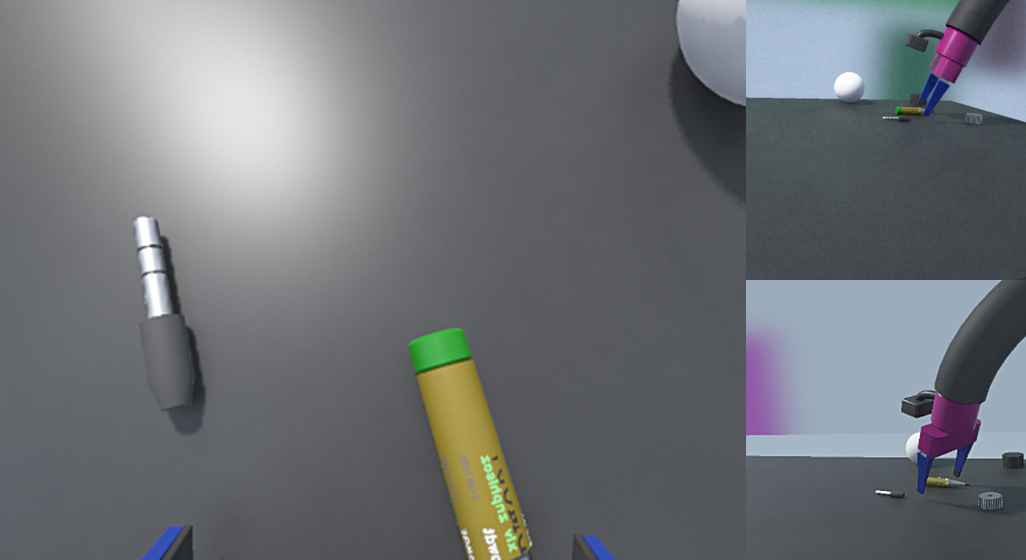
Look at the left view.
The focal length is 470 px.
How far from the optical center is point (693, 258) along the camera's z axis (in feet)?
0.46

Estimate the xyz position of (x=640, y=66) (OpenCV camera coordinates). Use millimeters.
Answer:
(92, -73, 158)

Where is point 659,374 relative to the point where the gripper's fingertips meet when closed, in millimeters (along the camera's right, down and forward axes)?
(79, -34, 26)

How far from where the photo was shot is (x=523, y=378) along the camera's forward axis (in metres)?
0.13

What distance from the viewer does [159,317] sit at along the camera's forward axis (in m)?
0.12

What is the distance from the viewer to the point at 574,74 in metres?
0.16

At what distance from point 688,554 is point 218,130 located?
17.7 cm

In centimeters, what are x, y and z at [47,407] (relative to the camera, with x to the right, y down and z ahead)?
(-8.6, 3.3, 12.4)

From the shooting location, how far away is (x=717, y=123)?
0.15 meters

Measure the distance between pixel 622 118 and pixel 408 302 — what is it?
0.10 metres

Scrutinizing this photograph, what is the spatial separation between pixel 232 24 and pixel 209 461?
138mm

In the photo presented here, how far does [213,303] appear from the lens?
132 mm

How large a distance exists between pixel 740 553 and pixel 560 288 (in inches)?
3.16

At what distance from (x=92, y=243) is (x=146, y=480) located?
68 millimetres

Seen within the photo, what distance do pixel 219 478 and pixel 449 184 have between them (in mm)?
105

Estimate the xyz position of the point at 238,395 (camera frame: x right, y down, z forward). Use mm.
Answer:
(-36, 31, 126)

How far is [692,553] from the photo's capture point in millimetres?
118

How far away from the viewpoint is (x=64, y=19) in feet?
0.52

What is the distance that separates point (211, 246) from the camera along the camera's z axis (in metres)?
0.14
